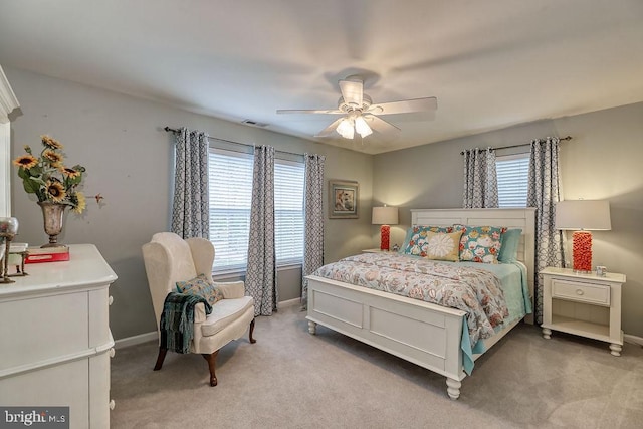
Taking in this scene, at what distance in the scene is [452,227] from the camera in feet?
13.1

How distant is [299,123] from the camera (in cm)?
380

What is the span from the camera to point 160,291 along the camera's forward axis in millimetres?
2570

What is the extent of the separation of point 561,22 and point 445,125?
2068 millimetres

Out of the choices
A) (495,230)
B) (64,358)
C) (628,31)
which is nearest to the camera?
(64,358)

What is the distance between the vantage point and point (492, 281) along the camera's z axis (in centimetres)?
282

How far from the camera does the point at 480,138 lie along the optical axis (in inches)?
167

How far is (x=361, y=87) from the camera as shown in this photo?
222 cm

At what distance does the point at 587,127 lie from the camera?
133 inches

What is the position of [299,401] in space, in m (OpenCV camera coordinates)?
(-0.16, 1.35, 2.16)

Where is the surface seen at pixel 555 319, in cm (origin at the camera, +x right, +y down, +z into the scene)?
(266, 120, 339)

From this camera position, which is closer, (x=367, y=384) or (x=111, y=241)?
(x=367, y=384)

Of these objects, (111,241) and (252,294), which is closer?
(111,241)

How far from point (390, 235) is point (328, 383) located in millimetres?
3280

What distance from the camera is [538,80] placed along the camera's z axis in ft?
8.55

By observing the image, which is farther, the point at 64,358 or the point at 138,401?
the point at 138,401

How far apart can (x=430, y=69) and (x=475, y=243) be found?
2182 millimetres

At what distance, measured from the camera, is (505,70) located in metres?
2.44

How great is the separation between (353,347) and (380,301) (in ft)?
2.22

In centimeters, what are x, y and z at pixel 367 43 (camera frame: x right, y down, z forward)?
(32, -118, 205)

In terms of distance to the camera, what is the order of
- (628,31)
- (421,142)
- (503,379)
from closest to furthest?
(628,31) < (503,379) < (421,142)

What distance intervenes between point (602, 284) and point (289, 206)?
3658 millimetres

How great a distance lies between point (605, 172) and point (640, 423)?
2524 mm
